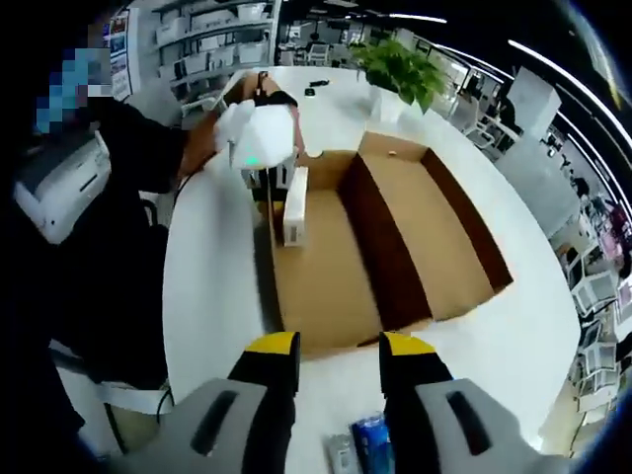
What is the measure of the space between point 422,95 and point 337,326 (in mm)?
732

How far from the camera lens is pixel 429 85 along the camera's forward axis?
19.58 inches

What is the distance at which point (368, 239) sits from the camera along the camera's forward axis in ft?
1.103

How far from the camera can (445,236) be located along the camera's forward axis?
0.915ft

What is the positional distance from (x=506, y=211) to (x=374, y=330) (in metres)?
0.620

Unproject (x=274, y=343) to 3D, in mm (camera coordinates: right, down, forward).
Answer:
(-27, 50, 90)

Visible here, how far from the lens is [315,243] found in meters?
0.333

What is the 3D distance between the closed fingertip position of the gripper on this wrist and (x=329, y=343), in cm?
14.7

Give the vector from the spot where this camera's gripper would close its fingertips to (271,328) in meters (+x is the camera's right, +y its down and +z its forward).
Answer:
(-0.090, 0.061, 0.122)

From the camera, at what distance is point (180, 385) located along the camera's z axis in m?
0.172

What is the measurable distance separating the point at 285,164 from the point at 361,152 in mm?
150

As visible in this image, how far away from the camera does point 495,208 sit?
1.636 feet

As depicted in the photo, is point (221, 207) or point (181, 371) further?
point (221, 207)

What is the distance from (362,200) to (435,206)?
125 mm

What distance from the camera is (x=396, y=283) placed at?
0.266 meters

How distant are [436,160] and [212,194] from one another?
44.7 centimetres

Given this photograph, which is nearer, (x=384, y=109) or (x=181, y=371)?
(x=181, y=371)

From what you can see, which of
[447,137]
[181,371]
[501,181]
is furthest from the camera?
[447,137]

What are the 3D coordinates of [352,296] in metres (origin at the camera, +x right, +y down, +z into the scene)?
(0.031, 0.082, 0.292)

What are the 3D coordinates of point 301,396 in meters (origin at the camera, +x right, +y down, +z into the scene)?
(-0.036, 0.195, 0.204)

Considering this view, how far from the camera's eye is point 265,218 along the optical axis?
34.3 centimetres

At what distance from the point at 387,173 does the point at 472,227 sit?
0.562 ft

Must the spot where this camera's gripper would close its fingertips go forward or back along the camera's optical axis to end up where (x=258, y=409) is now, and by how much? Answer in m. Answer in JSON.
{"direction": "back", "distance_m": 0.083}

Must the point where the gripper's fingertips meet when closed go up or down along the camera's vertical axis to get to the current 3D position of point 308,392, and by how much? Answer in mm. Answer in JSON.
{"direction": "down", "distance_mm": 136}

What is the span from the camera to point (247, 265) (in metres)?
0.293

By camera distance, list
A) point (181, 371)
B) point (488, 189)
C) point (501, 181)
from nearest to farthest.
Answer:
point (181, 371) → point (488, 189) → point (501, 181)
